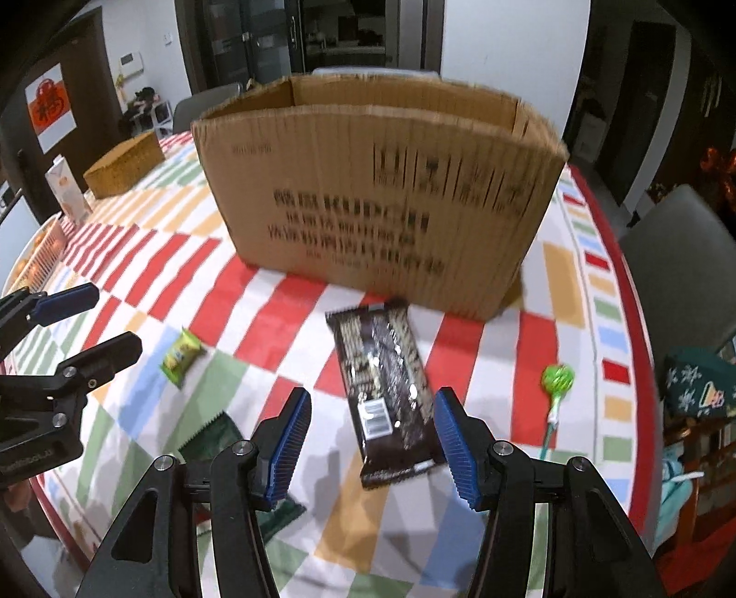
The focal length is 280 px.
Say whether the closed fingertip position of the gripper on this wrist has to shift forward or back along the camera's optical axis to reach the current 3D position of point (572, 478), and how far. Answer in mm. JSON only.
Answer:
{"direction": "back", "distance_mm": 72}

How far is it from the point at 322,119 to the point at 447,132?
0.202 feet

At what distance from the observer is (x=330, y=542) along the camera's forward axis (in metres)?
0.135

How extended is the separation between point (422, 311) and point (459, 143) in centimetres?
14.0

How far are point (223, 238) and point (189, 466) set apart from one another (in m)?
0.282

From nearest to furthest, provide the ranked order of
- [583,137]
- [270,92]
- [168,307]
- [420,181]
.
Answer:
[420,181]
[270,92]
[168,307]
[583,137]

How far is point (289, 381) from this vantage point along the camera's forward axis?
0.644 feet

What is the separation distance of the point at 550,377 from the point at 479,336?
66mm

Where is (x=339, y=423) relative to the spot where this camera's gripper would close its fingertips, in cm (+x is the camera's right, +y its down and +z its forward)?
(-2.3, 3.5, 5.0)

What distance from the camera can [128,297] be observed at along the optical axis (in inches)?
9.61

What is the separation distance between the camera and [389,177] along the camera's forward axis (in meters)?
0.135

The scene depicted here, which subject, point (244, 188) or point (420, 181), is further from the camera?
point (244, 188)

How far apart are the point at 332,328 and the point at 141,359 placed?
194mm

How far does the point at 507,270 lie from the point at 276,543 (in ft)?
0.753

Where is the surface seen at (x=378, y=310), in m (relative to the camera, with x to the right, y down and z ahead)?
(0.005, -0.005, 0.211)

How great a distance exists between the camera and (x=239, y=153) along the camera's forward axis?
0.474 ft

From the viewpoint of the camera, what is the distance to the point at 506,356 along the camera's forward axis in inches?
8.00

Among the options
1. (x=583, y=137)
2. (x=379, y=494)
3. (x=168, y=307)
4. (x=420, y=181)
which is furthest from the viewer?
(x=583, y=137)

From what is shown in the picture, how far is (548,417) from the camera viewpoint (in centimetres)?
16.9

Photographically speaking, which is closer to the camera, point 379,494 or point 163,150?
point 379,494

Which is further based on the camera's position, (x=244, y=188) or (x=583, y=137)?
(x=583, y=137)

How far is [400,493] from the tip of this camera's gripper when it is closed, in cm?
8.0

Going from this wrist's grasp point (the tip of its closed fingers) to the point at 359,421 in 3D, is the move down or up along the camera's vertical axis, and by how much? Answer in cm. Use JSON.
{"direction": "down", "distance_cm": 2.8}

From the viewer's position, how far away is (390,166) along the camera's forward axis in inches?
5.09

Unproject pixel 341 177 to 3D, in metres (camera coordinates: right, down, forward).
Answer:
(-0.017, -0.077, 0.144)

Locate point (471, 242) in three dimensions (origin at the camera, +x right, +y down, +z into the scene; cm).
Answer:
(5.8, -4.3, 15.3)

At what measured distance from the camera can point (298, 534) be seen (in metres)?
0.137
